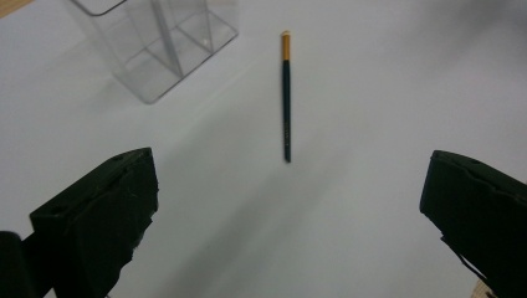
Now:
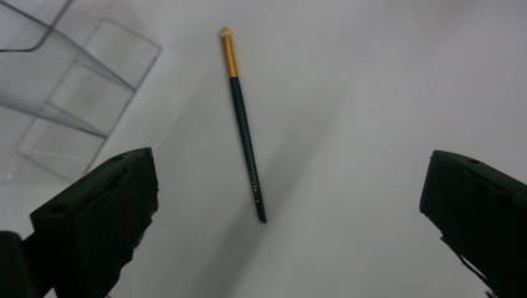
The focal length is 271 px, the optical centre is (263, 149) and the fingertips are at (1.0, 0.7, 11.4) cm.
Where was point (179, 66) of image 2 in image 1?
[248, 47]
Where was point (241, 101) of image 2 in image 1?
[288, 77]
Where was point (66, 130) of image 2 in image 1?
[158, 65]
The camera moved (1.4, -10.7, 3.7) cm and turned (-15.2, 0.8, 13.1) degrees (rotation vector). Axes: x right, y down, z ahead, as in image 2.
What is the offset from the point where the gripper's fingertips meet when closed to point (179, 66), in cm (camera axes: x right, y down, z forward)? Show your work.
Match in image 1: (248, 47)
Lens distortion: small
Corrected for the turn = (248, 47) rotated by (15.2, -0.8, -13.1) degrees = (206, -38)
Disparity in y = -38 - 66 = -104 px
Pixels from centre = -38 - 149 = -187 px
Depth = (focal length * move down - pixels from centre * move ahead) / disparity = (271 * (-10.7) - (-187) * 3.7) / (-104) = (-2899.7 - (-691.9)) / (-104) = -2207.8 / (-104) = 21.2 cm
Right of the camera = (x - centre x) * depth / focal length = (179 - 263) * 21.2 / 271 = -6.6 cm
Down from the camera = (y - centre y) * depth / focal length = (66 - 149) * 21.2 / 271 = -6.5 cm
Offset = (right, down, depth) - fingertips = (-6.6, -6.5, 21.2) - (1.0, 0.7, 11.4) = (-7.6, -7.2, 9.8) cm
Would the fingertips close on that exact spot? no
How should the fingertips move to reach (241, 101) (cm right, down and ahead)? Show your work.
Match in image 1: (288, 77)
Lens distortion: small
Corrected for the turn = (288, 77) rotated by (15.2, -0.8, -13.1) degrees = (259, -11)
Disparity in y = -11 - 101 = -112 px
Pixels from centre = -11 - 149 = -160 px
Depth = (focal length * move down - pixels from centre * move ahead) / disparity = (271 * (-10.7) - (-160) * 3.7) / (-112) = (-2899.7 - (-592)) / (-112) = -2307.7 / (-112) = 20.6 cm
Right of the camera = (x - centre x) * depth / focal length = (241 - 263) * 20.6 / 271 = -1.7 cm
Down from the camera = (y - centre y) * depth / focal length = (101 - 149) * 20.6 / 271 = -3.6 cm
Offset = (right, down, depth) - fingertips = (-1.7, -3.6, 20.6) - (1.0, 0.7, 11.4) = (-2.7, -4.3, 9.2) cm
Would the fingertips close on that exact spot? no
